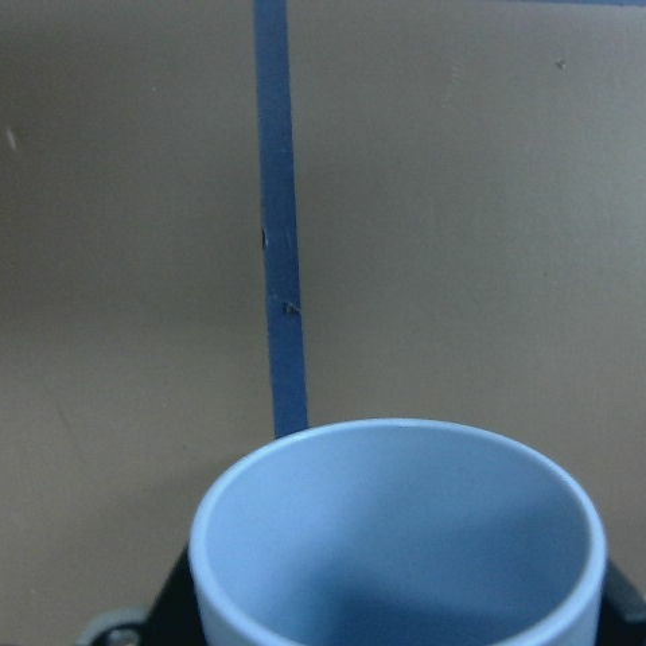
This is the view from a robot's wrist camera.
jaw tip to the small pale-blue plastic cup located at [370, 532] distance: 2.0 cm.
